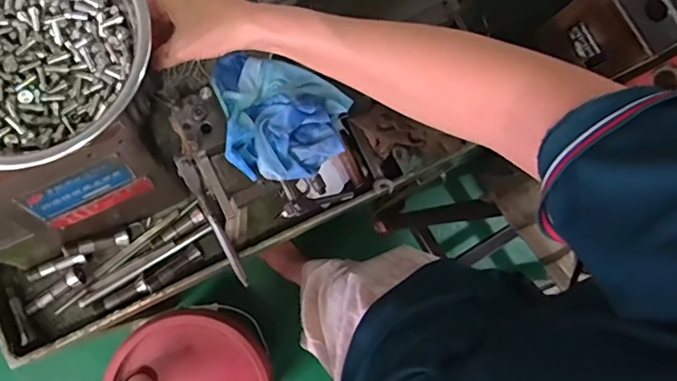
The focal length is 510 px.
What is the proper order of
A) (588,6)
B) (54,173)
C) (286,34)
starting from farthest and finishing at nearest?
(588,6) → (54,173) → (286,34)

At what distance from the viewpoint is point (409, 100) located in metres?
0.367

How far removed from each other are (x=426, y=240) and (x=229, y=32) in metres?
0.902

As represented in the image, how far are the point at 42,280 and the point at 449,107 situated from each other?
55.1 centimetres

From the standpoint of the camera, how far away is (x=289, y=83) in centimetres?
44.7

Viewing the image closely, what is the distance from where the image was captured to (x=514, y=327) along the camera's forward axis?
363 millimetres

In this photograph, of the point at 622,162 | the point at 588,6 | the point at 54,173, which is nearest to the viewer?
the point at 622,162

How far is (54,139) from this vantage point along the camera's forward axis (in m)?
0.335

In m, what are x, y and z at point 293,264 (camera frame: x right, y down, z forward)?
(-0.118, 0.183, 1.253)

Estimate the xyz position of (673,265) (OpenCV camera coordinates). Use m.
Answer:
(0.138, 0.031, 0.231)

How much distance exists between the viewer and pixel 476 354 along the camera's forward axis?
0.375 meters

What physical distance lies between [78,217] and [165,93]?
0.535 ft

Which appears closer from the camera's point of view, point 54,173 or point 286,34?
point 286,34

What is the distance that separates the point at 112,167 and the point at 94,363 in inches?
43.45

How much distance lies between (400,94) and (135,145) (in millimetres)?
243

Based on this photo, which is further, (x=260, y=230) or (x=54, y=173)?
(x=260, y=230)

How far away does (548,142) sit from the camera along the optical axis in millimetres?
299

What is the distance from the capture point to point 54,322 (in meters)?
0.594

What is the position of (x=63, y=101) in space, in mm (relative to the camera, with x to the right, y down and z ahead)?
(-206, -66, 354)

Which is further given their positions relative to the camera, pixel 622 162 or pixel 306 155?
pixel 306 155

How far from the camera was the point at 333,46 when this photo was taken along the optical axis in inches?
14.16

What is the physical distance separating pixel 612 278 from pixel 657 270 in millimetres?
28

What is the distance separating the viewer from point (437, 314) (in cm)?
47.6
